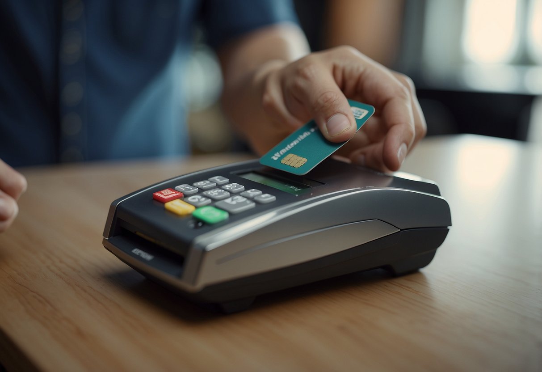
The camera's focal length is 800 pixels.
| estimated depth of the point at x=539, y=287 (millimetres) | 399 |
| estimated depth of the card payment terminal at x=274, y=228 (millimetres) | 350 |
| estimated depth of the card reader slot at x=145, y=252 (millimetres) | 360 |
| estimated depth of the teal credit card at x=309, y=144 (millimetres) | 422 |
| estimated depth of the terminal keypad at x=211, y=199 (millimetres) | 374 |
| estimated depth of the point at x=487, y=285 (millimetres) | 399 |
